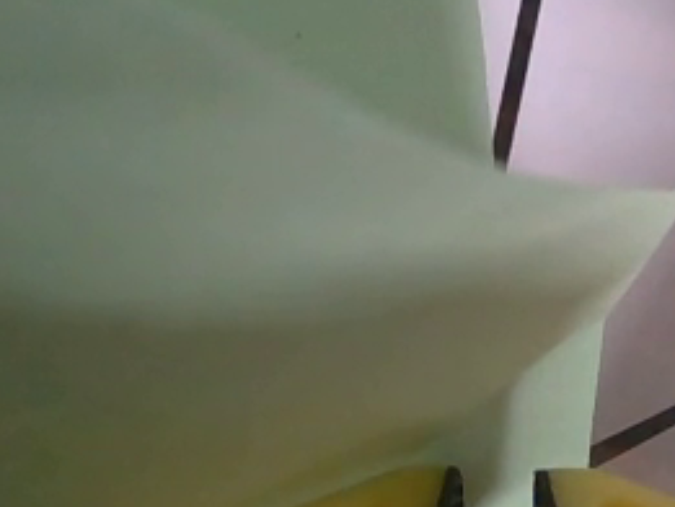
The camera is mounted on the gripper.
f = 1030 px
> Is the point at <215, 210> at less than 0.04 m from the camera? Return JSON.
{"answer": false}
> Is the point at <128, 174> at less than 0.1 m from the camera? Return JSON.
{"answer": true}
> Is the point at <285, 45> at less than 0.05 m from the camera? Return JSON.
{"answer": false}
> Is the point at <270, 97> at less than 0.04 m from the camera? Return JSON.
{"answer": false}
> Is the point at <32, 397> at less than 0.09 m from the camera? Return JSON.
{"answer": true}
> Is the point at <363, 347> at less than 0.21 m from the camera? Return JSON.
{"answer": true}
